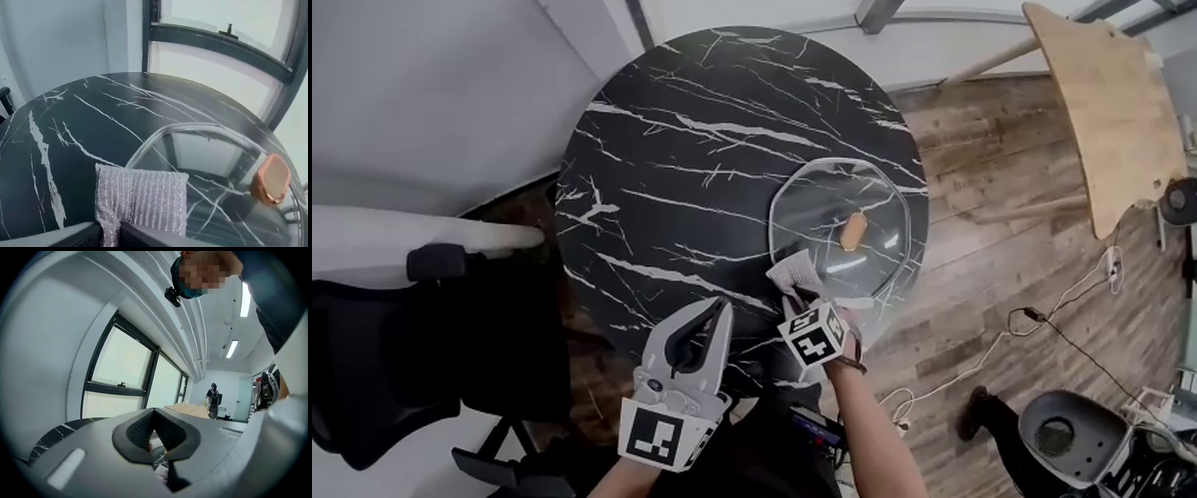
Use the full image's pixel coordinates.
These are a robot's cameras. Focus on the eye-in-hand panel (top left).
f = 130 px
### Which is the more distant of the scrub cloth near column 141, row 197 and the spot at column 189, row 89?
the spot at column 189, row 89

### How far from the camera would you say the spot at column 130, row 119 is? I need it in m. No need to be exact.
0.25 m

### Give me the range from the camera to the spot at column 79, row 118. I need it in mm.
239 mm

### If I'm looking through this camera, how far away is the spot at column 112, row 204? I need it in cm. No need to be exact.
9 cm

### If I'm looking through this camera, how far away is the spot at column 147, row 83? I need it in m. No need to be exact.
0.45 m

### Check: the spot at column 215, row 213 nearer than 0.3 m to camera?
yes

